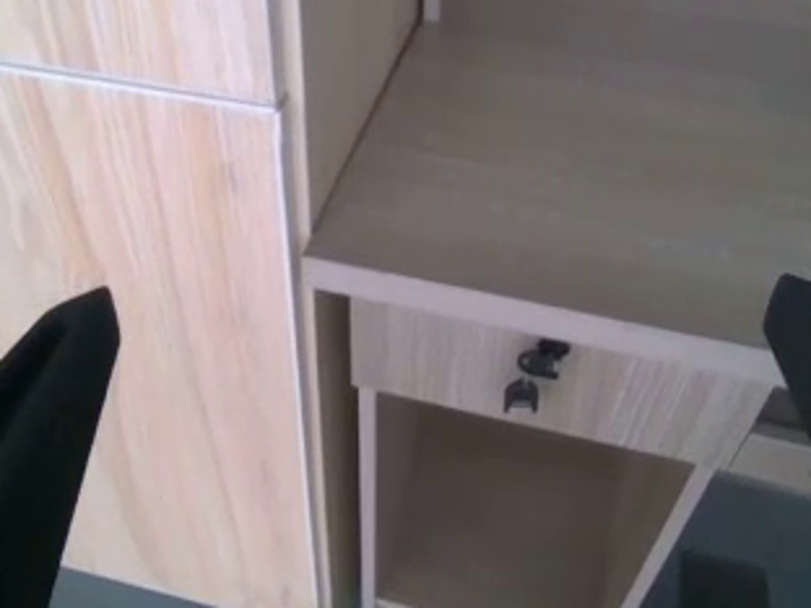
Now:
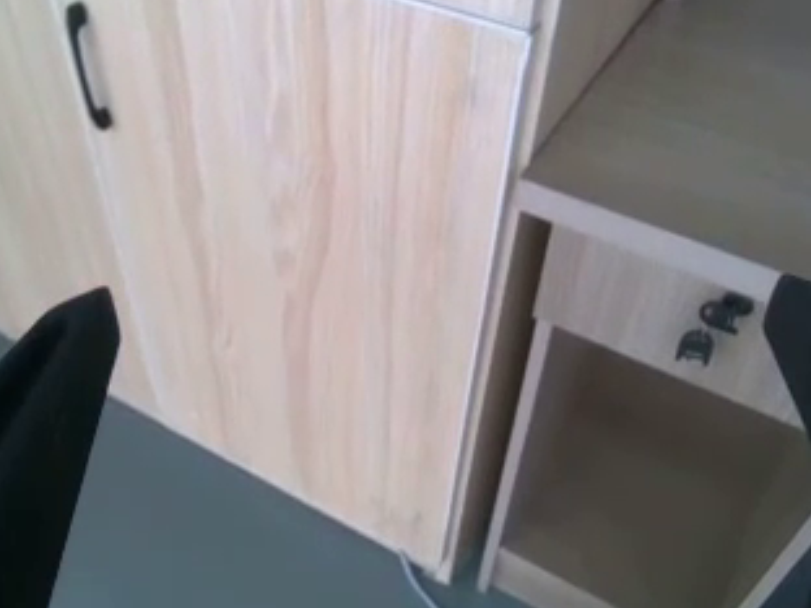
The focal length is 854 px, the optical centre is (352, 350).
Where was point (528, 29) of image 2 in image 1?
[275, 105]
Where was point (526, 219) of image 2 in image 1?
[321, 295]
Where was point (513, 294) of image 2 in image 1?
[328, 365]
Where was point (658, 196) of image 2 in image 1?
[452, 249]
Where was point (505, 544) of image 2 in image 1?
[381, 595]
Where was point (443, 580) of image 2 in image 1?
out of view
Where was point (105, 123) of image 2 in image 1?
out of view
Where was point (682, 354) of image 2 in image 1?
[510, 404]
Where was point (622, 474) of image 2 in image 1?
[483, 491]
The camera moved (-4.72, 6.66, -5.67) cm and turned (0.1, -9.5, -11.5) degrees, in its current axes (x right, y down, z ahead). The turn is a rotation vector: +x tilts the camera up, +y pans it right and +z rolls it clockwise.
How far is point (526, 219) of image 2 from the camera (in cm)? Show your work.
In image 1: (321, 295)
Lens distortion: small
Corrected for the turn = (321, 295) rotated by (-0.1, 9.5, 11.5) degrees = (474, 305)
Parallax in y = 305 - 219 = 86 px
Pixels from centre = 305 - 350 = -45 px
Depth = (focal length · move down - pixels from centre · move ahead) / parallax = (854 · 6.66 - (-45) · (-5.67)) / 86 = (5687.64 - 255.15) / 86 = 5432.49 / 86 = 63.2 cm
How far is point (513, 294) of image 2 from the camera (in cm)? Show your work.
In image 1: (328, 365)
Lens distortion: small
Corrected for the turn = (328, 365) rotated by (-0.1, 9.5, 11.5) degrees = (467, 376)
Parallax in y = 376 - 294 = 82 px
Pixels from centre = 376 - 350 = 26 px
Depth = (focal length · move down - pixels from centre · move ahead) / parallax = (854 · 6.66 - 26 · (-5.67)) / 82 = (5687.64 - (-147.42)) / 82 = 5835.06 / 82 = 71.2 cm
